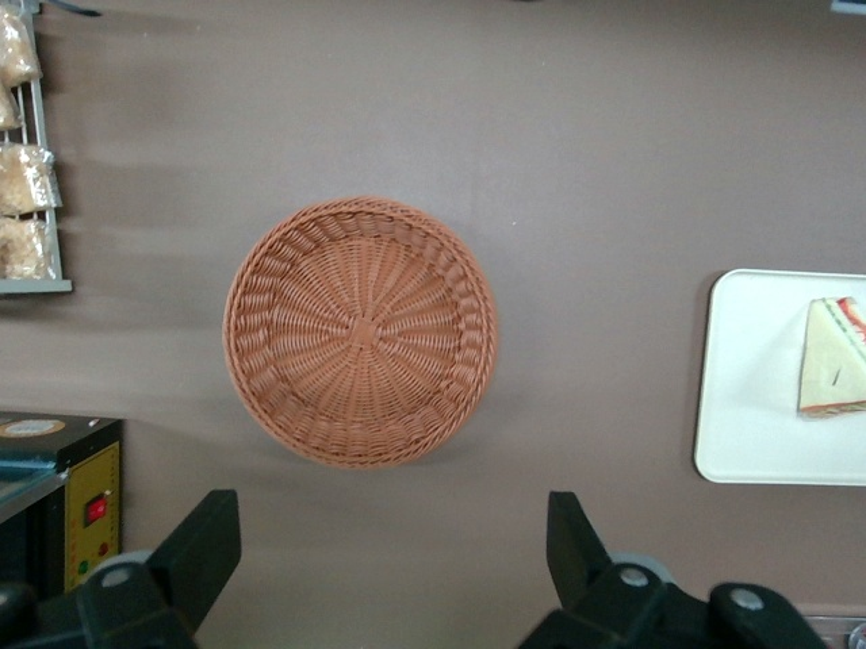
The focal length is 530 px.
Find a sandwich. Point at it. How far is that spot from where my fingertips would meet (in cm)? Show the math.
Where the fingertips would meet: at (397, 499), depth ≈ 16.3 cm
Sandwich: at (832, 357), depth ≈ 63.9 cm
Ahead = object depth − fingertip depth = 63.9 − 16.3 = 47.6 cm
Right of the fingertips ≈ 49.8 cm
Down from the fingertips ≈ -2.0 cm
Straight-line distance = √(ahead² + right² + down²) = √(47.6² + 49.8² + (-2.0)²) = 68.9 cm
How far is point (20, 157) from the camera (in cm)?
53.4
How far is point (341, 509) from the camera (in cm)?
63.8
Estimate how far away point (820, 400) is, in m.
0.640
